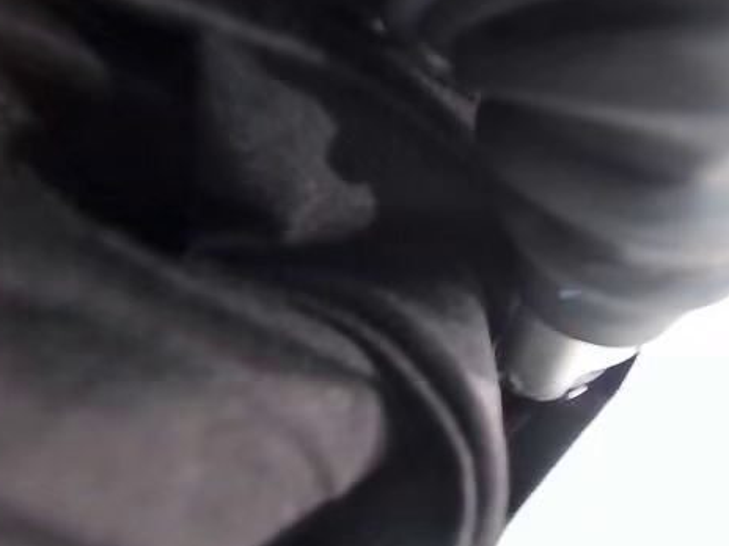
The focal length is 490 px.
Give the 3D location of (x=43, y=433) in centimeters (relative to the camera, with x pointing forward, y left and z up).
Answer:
(5.2, 3.3, -1.7)

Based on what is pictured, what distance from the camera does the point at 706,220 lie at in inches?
2.42

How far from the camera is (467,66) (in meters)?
0.064

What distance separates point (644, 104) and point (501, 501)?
5.8 centimetres

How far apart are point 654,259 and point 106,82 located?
3.29 inches

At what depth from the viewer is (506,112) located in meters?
0.066

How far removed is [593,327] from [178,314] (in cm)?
6.2

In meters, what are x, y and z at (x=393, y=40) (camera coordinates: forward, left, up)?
(0.072, -0.004, 0.034)

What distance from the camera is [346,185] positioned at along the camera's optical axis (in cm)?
7.2

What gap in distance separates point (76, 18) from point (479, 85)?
0.194 feet

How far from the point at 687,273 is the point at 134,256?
76 mm

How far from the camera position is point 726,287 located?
73 millimetres

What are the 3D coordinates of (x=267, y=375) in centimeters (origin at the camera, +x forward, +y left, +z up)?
(6.5, 1.3, -1.4)

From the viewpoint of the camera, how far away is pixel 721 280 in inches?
2.81

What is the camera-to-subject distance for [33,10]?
7.3 cm

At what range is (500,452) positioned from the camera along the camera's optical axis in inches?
2.87

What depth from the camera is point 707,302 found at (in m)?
0.075
